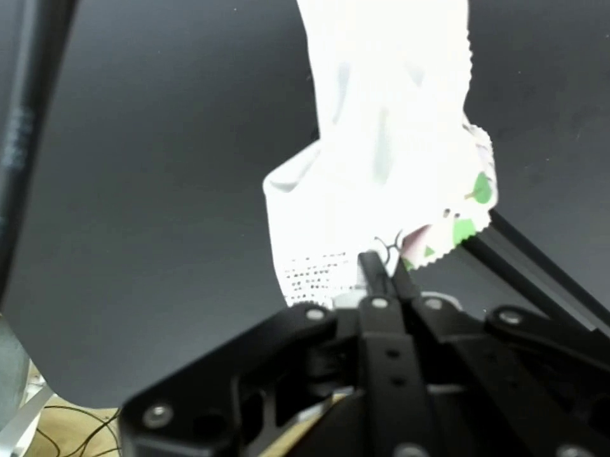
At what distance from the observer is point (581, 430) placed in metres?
0.07

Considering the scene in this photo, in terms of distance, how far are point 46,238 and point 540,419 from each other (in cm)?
50.6

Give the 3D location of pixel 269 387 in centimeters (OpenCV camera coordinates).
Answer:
(-0.8, 3.5, 10.4)

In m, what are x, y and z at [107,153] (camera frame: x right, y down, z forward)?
(-0.181, -0.069, 0.425)

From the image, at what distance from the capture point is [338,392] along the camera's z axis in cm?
12.5

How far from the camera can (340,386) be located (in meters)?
0.12

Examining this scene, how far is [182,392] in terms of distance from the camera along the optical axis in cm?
9.1

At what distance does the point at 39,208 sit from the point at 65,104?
0.12 m

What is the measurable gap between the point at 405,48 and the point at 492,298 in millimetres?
409

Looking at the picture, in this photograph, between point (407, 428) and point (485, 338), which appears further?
point (485, 338)

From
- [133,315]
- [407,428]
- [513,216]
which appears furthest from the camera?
[133,315]

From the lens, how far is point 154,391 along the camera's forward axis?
0.299 ft

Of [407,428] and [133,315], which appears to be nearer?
[407,428]

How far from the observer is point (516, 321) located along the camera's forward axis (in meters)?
0.12

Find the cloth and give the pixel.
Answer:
[384,146]

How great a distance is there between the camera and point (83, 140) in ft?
1.38

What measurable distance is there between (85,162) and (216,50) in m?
0.17

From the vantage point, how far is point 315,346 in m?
0.12
